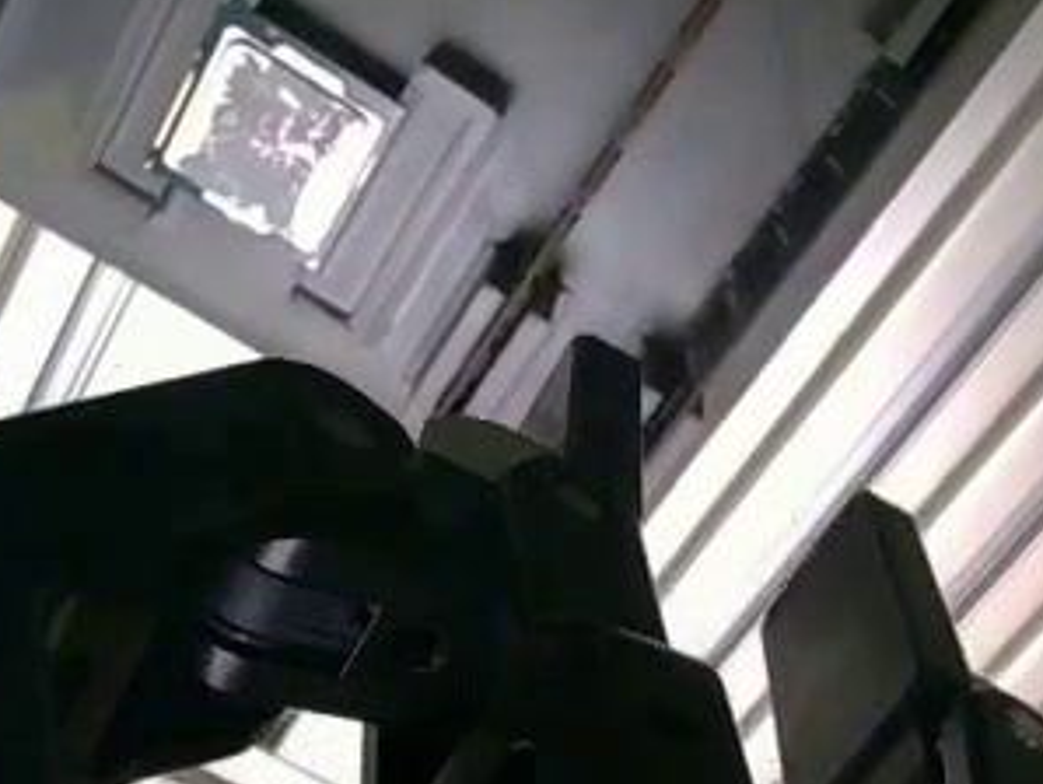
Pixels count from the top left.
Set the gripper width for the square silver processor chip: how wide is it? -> Roughly 0.036m.
